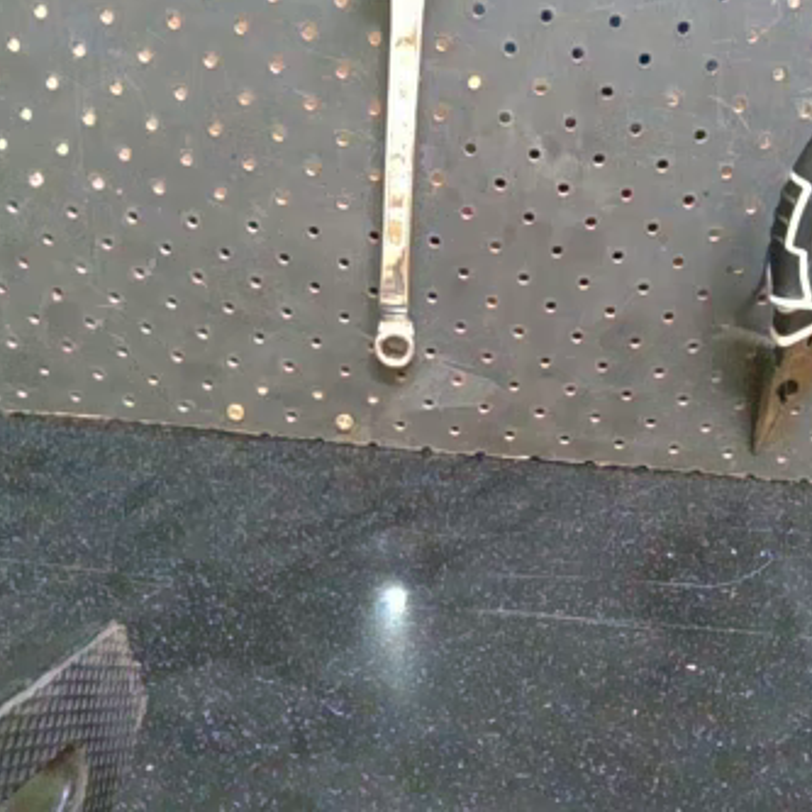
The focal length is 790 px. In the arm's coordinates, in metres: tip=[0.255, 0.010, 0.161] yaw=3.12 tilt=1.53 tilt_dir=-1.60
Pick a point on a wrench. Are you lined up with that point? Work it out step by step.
Wrench: at (396, 154)
Spot straight below the gripper: below the picture
Error right in the picture ≈ -0.058 m
Error up in the picture ≈ 0.249 m
Picture right, in the arm's axes = (cos(yaw), sin(yaw)) = (cos(3.12), sin(3.12)) = (-1.000, 0.022)
Picture up, in the arm's axes = (-sin(yaw), cos(yaw)) = (-0.022, -1.000)
Move = error right · picture right + error up · picture up = -0.058 · (-1.000, 0.022) + 0.249 · (-0.022, -1.000) = (0.053, -0.250) m
New position = tip + move = (0.255, 0.010) + (0.053, -0.250) = (0.308, -0.240) m
Distance to move = √(0.053² + (-0.250)²) = 0.256 m
Lined up (within 0.02 m)? 0.256 ≥ 0.02, so no
